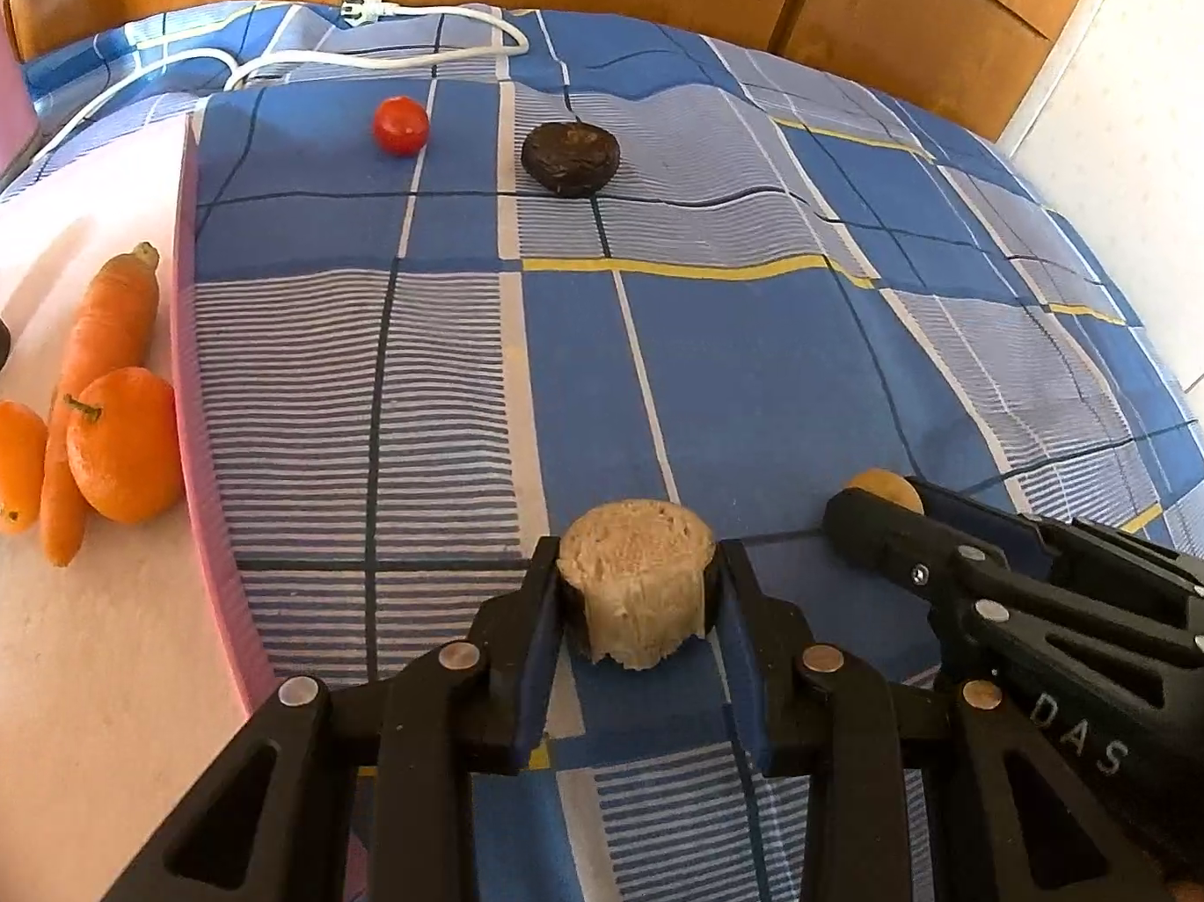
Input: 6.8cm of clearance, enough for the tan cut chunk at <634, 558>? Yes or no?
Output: Yes.
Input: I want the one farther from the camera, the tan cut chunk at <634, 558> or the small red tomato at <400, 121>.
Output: The small red tomato.
